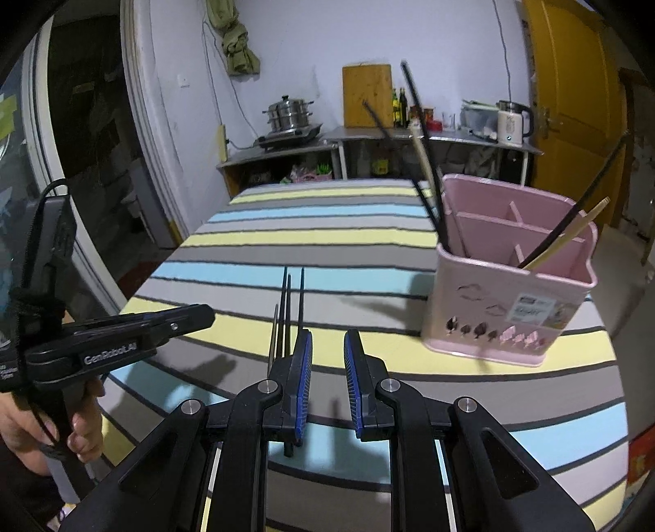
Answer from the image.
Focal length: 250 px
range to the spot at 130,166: 139.3cm.
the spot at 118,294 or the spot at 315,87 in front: The spot at 118,294.
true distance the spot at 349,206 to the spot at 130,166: 194.7cm.
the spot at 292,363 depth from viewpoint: 9.2cm.
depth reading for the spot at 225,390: 21.9cm.
